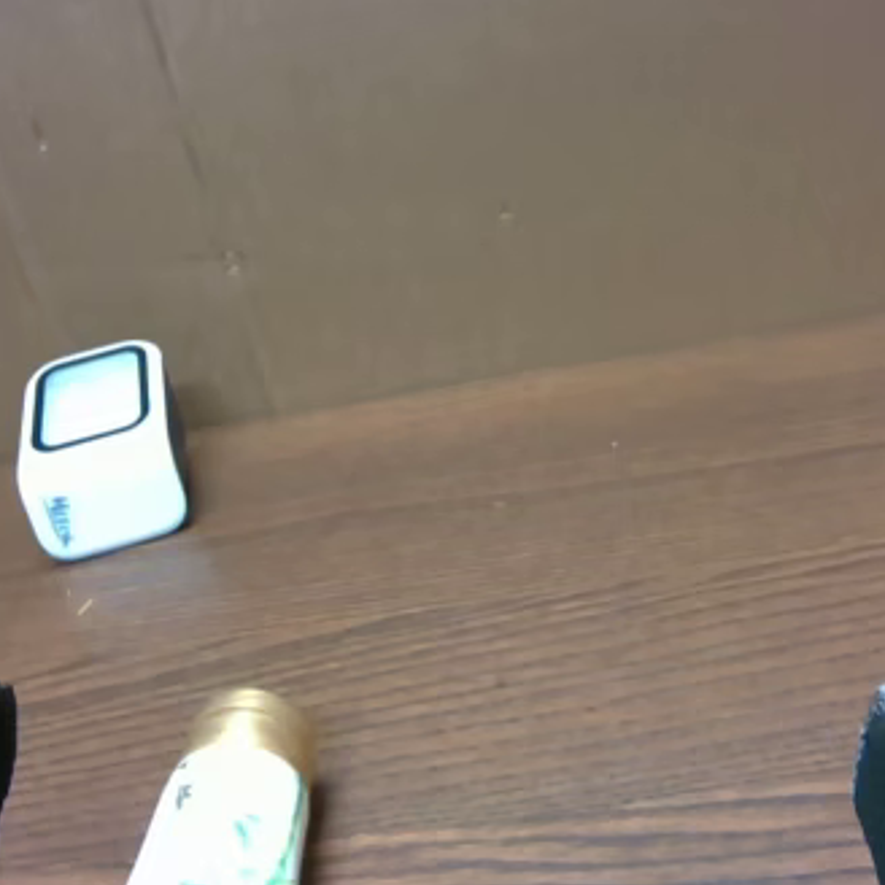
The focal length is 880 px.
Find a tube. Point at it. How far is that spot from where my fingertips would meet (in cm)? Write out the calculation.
Where the fingertips would meet: pixel (427, 733), depth ≈ 9.5 cm
Tube: pixel (225, 843), depth ≈ 26.5 cm
Ahead = object depth - fingertip depth = 26.5 - 9.5 = 17.0 cm
Right of the fingertips ≈ -6.2 cm
Down from the fingertips ≈ 9.6 cm
Total distance = √(ahead² + right² + down²) = √(17.0² + (-6.2)² + 9.6²) = 20.5 cm
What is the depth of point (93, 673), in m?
0.426
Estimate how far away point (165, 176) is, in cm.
60.0
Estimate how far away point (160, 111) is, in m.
0.581
